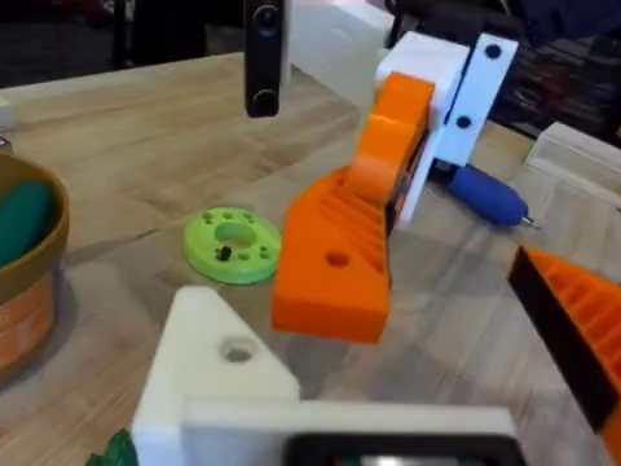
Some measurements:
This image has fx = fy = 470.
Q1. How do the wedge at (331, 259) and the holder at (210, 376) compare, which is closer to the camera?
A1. the holder

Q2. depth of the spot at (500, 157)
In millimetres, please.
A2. 787 mm

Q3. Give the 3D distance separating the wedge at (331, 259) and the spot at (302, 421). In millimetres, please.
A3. 69 mm

